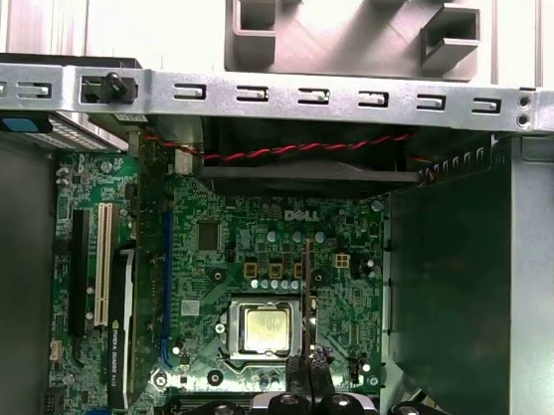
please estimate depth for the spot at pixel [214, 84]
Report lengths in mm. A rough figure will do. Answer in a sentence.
It's about 142 mm away.
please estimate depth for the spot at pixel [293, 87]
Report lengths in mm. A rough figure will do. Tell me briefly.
Somewhere near 143 mm.
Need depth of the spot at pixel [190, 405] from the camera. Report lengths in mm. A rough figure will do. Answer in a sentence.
I'd say 281 mm.
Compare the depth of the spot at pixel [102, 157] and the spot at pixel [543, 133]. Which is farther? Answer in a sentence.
The spot at pixel [102, 157] is the more distant one.
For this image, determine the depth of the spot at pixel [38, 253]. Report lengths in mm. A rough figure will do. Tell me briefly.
About 271 mm.
